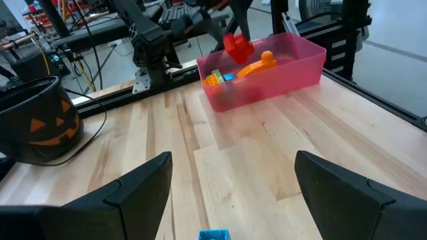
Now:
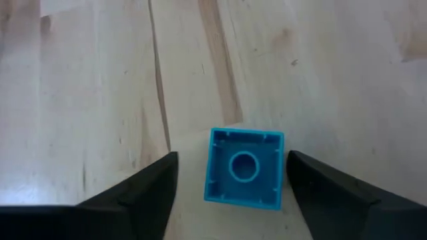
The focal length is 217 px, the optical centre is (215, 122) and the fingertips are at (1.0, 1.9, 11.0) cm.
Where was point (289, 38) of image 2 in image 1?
[230, 196]
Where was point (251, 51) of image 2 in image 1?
[215, 203]
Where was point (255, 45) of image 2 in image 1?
[216, 201]
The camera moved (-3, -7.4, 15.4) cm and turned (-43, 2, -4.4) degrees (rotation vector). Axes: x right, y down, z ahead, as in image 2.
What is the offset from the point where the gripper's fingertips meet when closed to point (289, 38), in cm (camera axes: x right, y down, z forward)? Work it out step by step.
Same point in image 1: (230, 196)
Lens distortion: small
Without the rotation = (230, 196) rotated by (43, -2, 4.4) degrees = (223, 25)
Disparity in x = 223 - 289 = -66 px
Pixels from centre = 223 - 215 = 8 px
Depth = (focal length * move right - pixels from centre * move ahead) / disparity = (217 * (-3) - 8 * 15.4) / (-66) = (-651 - 123.2) / (-66) = -774.2 / (-66) = 11.7 cm
Right of the camera = (x - centre x) * depth / focal length = (289 - 215) * 11.7 / 217 = 4.0 cm
Down from the camera = (y - centre y) * depth / focal length = (38 - 122) * 11.7 / 217 = -4.5 cm
From the fingertips = (right, down, depth) - fingertips = (4.0, -4.5, 11.7) - (1.0, 1.9, 11.0) = (3.0, -6.4, 0.7) cm
Would closing now pinch that exact spot? no
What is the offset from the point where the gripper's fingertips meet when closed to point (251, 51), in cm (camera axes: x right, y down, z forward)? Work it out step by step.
Same point in image 1: (215, 203)
Lens distortion: small
Without the rotation = (215, 203) rotated by (43, -2, 4.4) degrees = (207, 32)
Disparity in x = 207 - 251 = -44 px
Pixels from centre = 207 - 215 = -8 px
Depth = (focal length * move right - pixels from centre * move ahead) / disparity = (217 * (-3) - (-8) * 15.4) / (-44) = (-651 - (-123.2)) / (-44) = -527.8 / (-44) = 12.0 cm
Right of the camera = (x - centre x) * depth / focal length = (251 - 215) * 12.0 / 217 = 2.0 cm
Down from the camera = (y - centre y) * depth / focal length = (51 - 122) * 12.0 / 217 = -3.9 cm
From the fingertips = (right, down, depth) - fingertips = (2.0, -3.9, 12.0) - (1.0, 1.9, 11.0) = (1.0, -5.8, 1.0) cm
Would closing now pinch that exact spot? no
